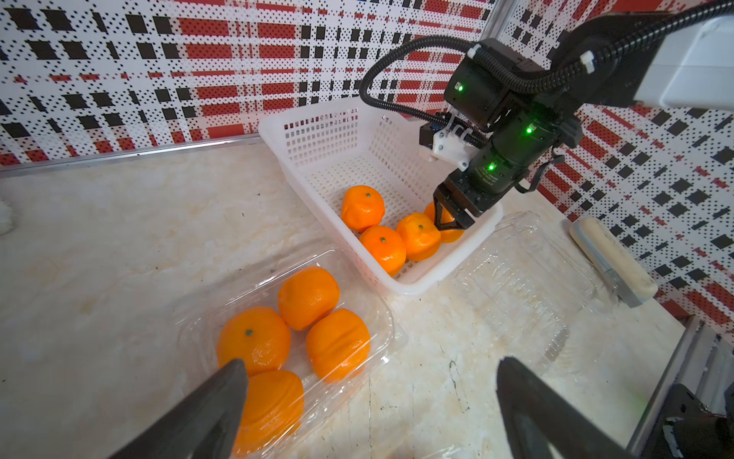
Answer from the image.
farther of the surface at (138, 300) and the surface at (438, 305) = The surface at (438, 305)
dist the surface at (382, 46) to the surface at (290, 86) = 22.7 cm
farther target (the surface at (432, 48), the surface at (290, 86)) = The surface at (432, 48)
distance between the surface at (138, 300) and the surface at (362, 39) = 58.3 cm
3D dist the surface at (673, 258) to the surface at (438, 305) = 53.9 cm
the surface at (382, 46) depth = 58.9 cm
the surface at (673, 258) distance to camera = 53.3 cm
depth of the surface at (362, 39) = 55.6 cm
